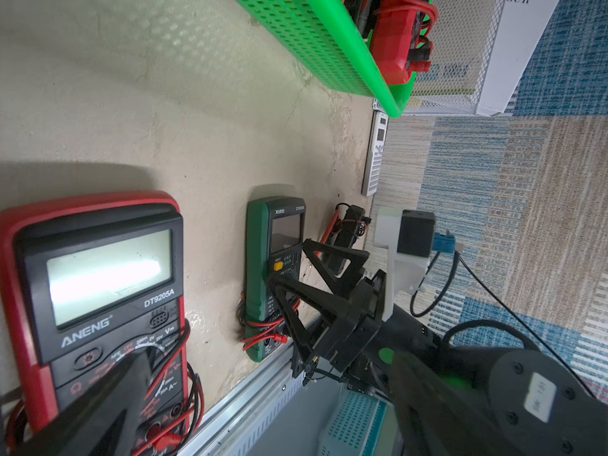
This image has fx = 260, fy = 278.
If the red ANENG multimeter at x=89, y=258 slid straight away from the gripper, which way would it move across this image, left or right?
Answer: left
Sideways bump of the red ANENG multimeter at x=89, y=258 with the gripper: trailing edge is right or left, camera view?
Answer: right
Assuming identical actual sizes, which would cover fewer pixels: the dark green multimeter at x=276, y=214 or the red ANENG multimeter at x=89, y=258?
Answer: the dark green multimeter
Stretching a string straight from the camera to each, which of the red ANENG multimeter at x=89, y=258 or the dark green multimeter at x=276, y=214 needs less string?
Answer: the red ANENG multimeter
